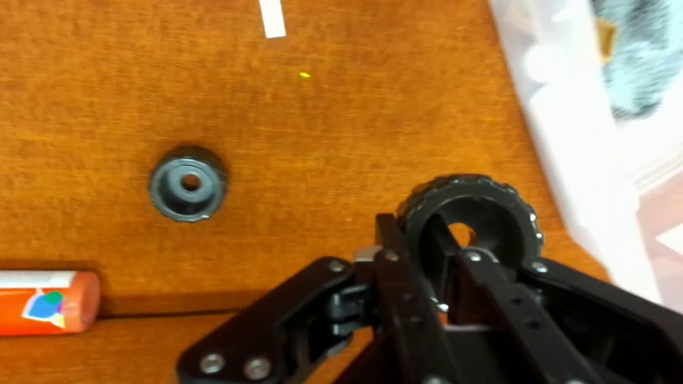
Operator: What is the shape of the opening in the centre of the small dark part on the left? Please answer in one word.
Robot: Round
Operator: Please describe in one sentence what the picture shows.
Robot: A black robotic gripper is positioned at a dark ring-shaped part above an orange-brown surface, with a smaller dark round part, an orange cylindrical object and a translucent container nearby.
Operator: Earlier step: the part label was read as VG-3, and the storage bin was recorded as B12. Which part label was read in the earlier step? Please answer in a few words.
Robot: The label was VG-3.
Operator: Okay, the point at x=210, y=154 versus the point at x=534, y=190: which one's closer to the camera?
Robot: point at x=210, y=154
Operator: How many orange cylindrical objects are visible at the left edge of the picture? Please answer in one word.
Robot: One
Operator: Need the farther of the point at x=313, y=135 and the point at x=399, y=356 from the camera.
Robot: point at x=313, y=135
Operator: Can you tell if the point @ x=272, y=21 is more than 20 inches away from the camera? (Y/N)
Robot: N.
